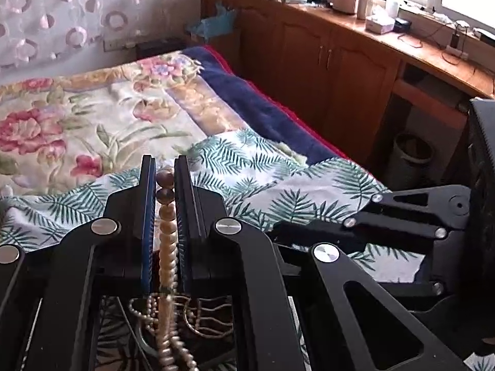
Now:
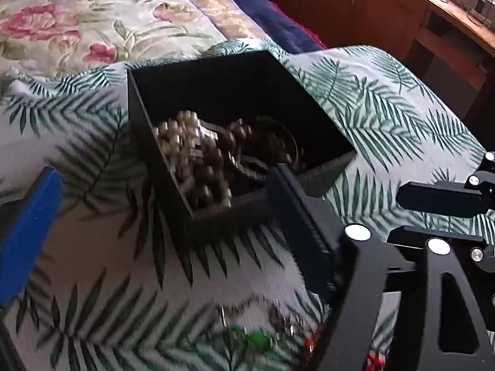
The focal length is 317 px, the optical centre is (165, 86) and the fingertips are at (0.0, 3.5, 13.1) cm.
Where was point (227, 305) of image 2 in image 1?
out of view
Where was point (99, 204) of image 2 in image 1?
[99, 357]
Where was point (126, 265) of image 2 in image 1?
out of view
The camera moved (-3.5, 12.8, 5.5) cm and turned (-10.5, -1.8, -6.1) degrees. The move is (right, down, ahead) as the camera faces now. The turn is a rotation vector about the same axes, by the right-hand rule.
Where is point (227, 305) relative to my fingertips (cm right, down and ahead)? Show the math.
Match in image 1: out of view, so can't triangulate
Depth by eye ≈ 15.5 cm
Right of the camera ≈ 3.8 cm
Down from the camera ≈ 13.2 cm
Offset = (right, down, depth) - fingertips = (3.8, 13.2, 15.5) - (0.0, 3.5, 13.1) = (3.8, 9.7, 2.4) cm
Would the fingertips close on that exact spot? no
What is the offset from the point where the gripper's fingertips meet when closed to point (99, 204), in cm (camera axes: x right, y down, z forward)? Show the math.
Match in image 1: (99, 357)
Lens distortion: too large to triangulate
Depth by eye ≈ 20.7 cm
Right of the camera ≈ -4.6 cm
Down from the camera ≈ 8.2 cm
Offset = (right, down, depth) - fingertips = (-4.6, 8.2, 20.7) - (0.0, 3.5, 13.1) = (-4.6, 4.7, 7.6) cm
Would the fingertips close on that exact spot? no
